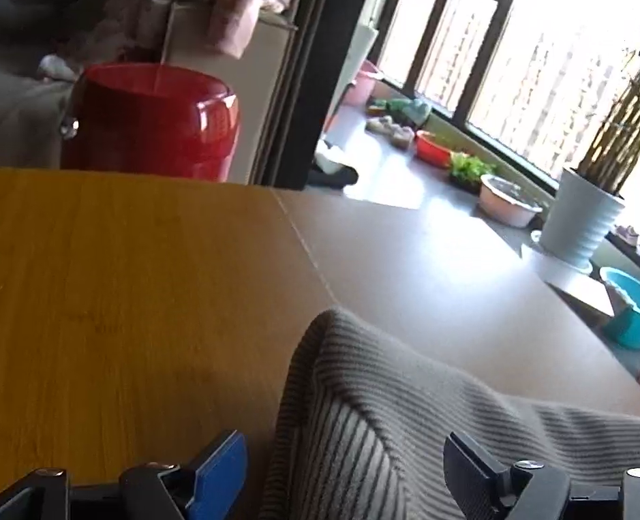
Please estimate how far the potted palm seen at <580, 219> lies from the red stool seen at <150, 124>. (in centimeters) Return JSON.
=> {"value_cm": 182.3}
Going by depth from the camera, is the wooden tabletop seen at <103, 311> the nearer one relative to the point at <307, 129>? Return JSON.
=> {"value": true}
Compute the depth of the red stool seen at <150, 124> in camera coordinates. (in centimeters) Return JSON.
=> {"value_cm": 60.6}
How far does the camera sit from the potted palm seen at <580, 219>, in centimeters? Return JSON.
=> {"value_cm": 190.7}
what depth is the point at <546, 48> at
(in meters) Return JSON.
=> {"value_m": 2.537}
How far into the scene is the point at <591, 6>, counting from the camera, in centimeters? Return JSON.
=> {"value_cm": 221.9}
